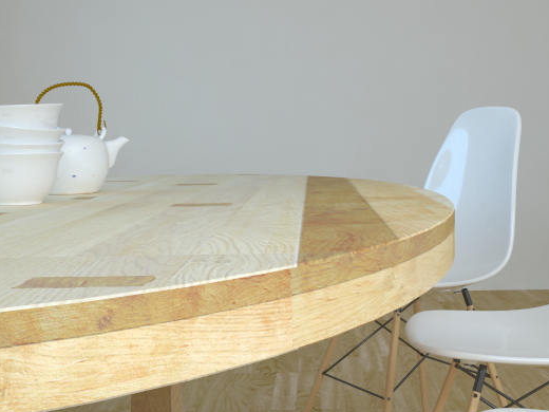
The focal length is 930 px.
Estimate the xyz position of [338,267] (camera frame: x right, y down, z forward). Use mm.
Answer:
(53, 52, 778)

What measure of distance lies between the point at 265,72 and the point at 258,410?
8.00 feet

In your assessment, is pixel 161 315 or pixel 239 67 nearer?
pixel 161 315

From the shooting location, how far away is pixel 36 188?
57.7 inches

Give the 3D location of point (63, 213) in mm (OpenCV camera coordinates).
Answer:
(-288, 11, 1287)

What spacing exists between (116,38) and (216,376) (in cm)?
230

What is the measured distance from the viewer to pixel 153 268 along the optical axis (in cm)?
72

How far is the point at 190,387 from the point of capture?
313cm

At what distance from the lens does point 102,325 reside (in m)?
0.60

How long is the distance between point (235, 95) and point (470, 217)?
8.48 ft

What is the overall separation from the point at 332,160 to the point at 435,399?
2191 mm

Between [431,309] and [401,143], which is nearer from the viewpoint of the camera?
[431,309]

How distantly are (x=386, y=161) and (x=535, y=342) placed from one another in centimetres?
325

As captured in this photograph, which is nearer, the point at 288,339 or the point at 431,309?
the point at 288,339

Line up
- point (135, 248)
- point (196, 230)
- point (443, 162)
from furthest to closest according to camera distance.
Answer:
point (443, 162) → point (196, 230) → point (135, 248)

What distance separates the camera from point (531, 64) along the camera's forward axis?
4838mm

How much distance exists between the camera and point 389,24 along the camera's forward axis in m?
4.85

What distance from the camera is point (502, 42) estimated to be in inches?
190

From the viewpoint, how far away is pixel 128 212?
1.28 meters

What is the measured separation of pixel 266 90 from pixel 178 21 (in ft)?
1.90

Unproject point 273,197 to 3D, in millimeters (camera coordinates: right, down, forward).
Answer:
(-1, -15, 1569)

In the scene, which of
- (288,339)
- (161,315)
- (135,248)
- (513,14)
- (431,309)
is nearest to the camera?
(161,315)

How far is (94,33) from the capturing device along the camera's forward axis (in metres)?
4.92
